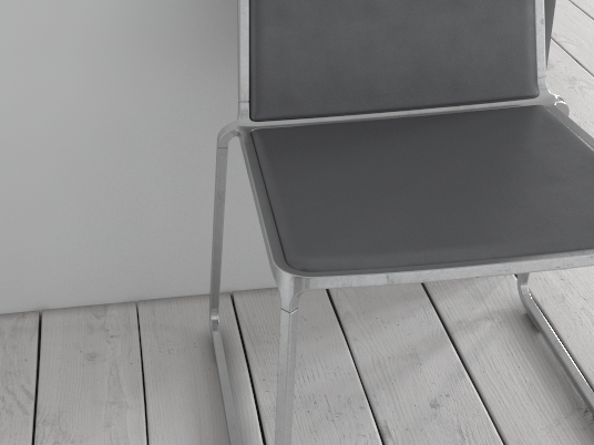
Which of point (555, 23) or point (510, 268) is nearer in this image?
point (510, 268)

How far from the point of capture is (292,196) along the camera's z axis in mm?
1211

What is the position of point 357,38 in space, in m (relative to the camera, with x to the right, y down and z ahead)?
(0.09, -0.26, 1.39)

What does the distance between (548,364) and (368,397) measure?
0.30 metres

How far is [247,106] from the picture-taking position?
55.3 inches

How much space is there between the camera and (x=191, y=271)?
5.80ft

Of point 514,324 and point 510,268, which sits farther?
point 514,324

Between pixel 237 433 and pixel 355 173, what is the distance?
46 centimetres

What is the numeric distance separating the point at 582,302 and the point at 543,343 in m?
0.15

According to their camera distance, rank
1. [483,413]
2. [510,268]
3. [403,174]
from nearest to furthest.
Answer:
1. [510,268]
2. [403,174]
3. [483,413]

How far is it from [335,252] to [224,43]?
57 centimetres

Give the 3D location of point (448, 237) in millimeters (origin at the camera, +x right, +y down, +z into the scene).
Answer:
(169, 16, 1130)

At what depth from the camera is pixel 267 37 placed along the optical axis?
1.37m

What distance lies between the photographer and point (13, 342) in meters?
1.68

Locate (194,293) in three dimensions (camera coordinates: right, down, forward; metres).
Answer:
(-0.19, 0.13, 1.80)

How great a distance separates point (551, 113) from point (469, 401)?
18.3 inches

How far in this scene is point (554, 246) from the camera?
1117 mm

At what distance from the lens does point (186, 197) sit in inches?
66.3

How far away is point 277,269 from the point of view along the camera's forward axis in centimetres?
108

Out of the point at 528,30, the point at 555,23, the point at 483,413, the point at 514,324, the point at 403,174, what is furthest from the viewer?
the point at 555,23

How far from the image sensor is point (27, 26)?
1.47 metres

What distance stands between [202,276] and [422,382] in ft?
1.43

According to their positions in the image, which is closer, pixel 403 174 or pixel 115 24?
pixel 403 174
